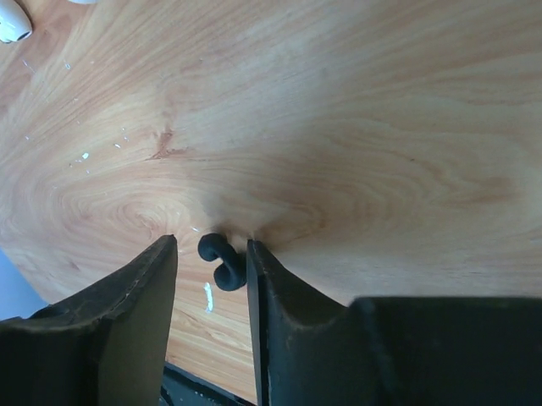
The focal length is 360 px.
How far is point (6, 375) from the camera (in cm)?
4.0
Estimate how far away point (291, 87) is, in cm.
9.8
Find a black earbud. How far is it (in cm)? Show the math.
Location: (226, 257)
Endpoints: (209, 233), (240, 288)
Size in the image = √((240 − 209)² + (288 − 233)²) = 63 px
Actual size ≈ 2.7 cm
Distance = focal length × actual size / size in the image = 360 × 2.7 / 63 = 15.4 cm
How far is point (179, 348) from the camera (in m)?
0.301
